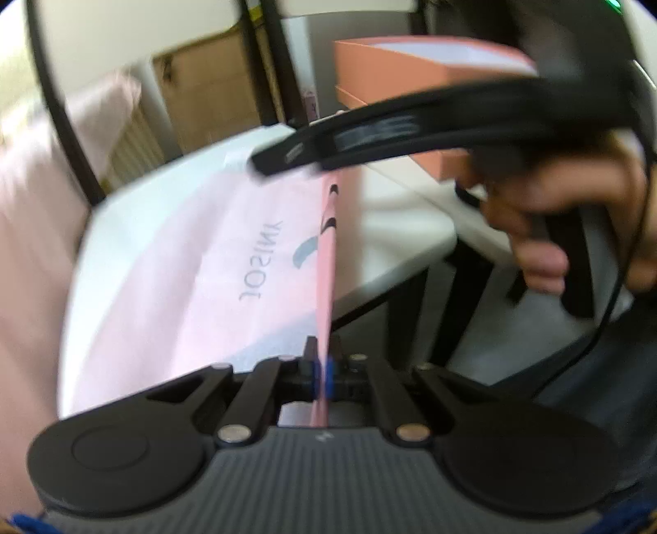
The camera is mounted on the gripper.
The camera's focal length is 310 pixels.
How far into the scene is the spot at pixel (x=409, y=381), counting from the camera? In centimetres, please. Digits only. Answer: 9.0
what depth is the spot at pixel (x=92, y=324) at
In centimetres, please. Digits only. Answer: 20.7
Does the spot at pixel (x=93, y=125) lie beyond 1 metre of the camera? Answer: No
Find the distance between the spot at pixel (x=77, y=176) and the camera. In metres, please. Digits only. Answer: 0.310
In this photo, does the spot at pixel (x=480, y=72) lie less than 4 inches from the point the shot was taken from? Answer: No
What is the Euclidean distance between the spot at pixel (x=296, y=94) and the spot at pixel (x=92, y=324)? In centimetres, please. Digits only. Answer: 38.4
